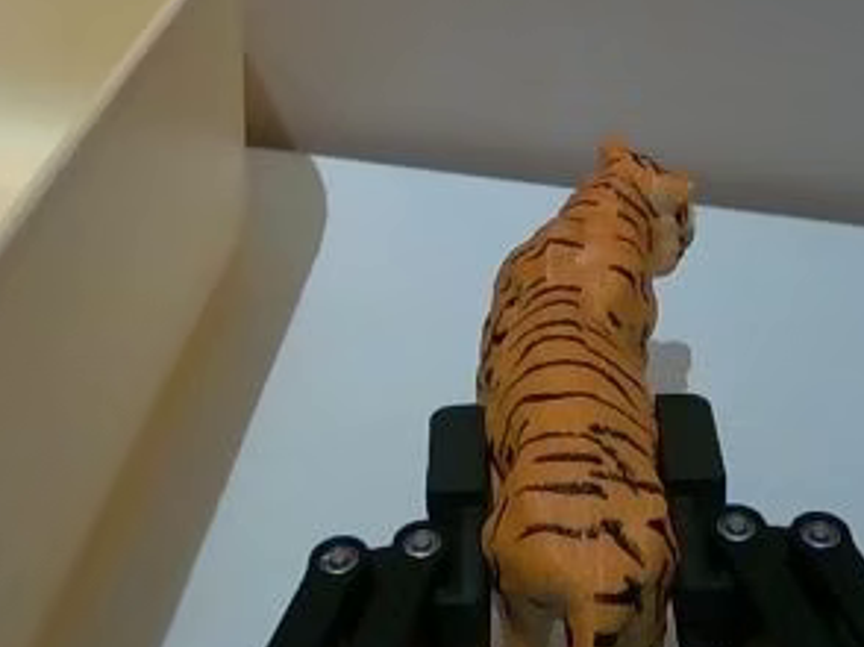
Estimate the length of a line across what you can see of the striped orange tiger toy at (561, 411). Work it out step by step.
Real size ~ 2.5 cm
Endpoints: (481, 407), (654, 416)
Size in pixels = sqrt((654 - 481)**2 + (416 - 407)**2) = 173 px
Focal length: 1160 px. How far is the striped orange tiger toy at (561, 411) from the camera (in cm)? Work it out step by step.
Depth = focal length * real size / size in pixels = 1160 * 2.5 / 173 = 16.8 cm
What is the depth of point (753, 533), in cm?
14.9
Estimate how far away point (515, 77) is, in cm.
28.4
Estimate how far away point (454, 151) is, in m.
0.298
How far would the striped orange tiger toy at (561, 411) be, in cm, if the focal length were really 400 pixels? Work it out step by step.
Depth = focal length * real size / size in pixels = 400 * 2.5 / 173 = 5.8 cm
